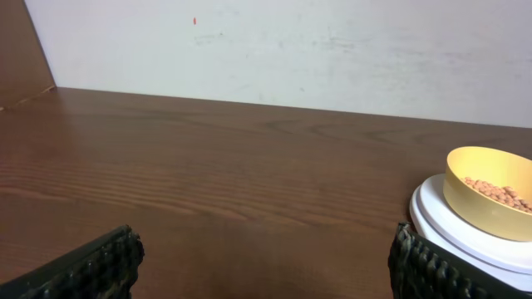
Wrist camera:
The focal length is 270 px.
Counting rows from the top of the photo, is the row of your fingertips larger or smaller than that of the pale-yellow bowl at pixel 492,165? larger
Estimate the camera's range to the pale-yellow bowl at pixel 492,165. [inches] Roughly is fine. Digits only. 13
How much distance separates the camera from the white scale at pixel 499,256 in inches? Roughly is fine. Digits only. 10
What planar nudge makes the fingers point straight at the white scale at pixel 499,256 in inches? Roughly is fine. right by 9, down by 5
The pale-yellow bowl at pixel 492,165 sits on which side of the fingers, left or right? right
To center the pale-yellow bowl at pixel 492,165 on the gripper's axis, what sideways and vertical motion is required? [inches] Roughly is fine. right by 11, down by 3
